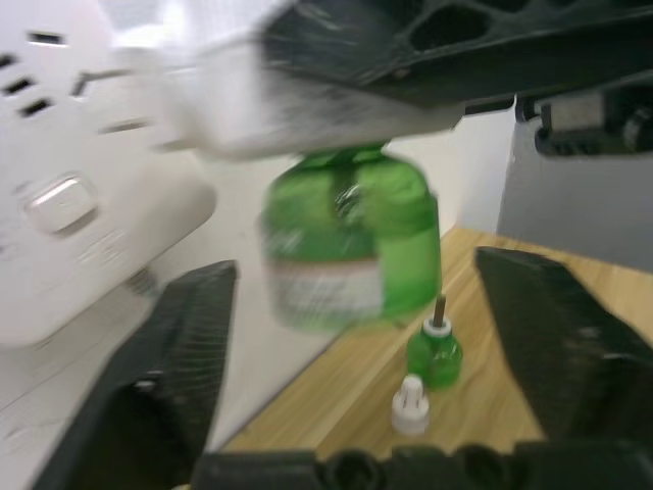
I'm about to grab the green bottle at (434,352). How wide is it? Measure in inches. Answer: 1.9 inches
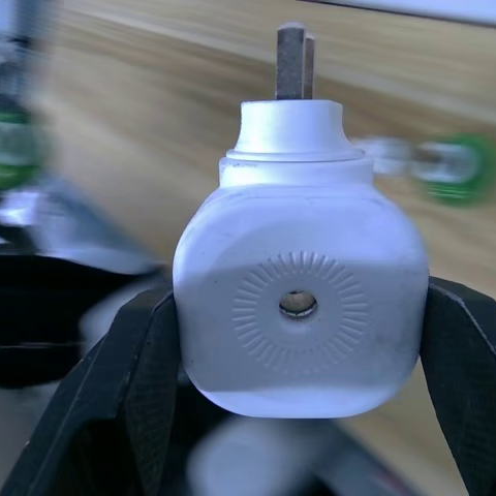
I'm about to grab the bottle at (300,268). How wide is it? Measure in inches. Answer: 2.1 inches
